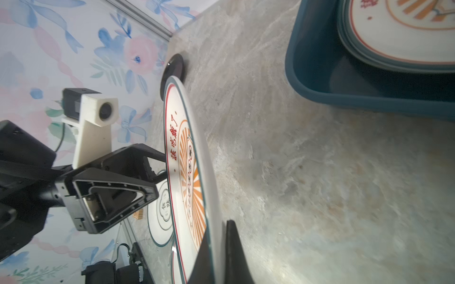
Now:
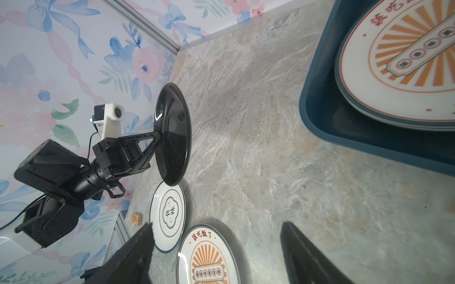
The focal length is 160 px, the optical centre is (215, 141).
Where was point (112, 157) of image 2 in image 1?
moved
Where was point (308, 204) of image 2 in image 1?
[306, 188]
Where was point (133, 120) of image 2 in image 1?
[130, 114]
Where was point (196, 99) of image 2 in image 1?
[187, 84]
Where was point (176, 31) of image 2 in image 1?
[165, 16]
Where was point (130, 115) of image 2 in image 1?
[126, 109]
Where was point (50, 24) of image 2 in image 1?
[35, 19]
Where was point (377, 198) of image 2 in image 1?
[393, 174]
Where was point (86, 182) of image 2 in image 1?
moved
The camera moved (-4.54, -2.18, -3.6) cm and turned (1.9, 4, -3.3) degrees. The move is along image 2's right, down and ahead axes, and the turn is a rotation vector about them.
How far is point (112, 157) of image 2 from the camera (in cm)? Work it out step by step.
In image 1: it moved, so can't triangulate
Depth ≈ 27.9 cm
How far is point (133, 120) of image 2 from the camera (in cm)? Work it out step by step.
In image 1: (130, 114)
Lens distortion: small
Corrected for the turn = (130, 114) rotated by (-1.9, -4, 3.3) degrees = (117, 113)
Parallax in x = 117 − 133 = -16 px
Pixels from centre = 117 − 215 = -98 px
Depth = (focal length × move right − pixels from centre × move ahead) ÷ parallax = (160 × (-4.54) − (-98) × (-3.6)) ÷ (-16) = (-726.4 − 352.8) ÷ (-16) = -1079.2 ÷ (-16) = 67.5 cm
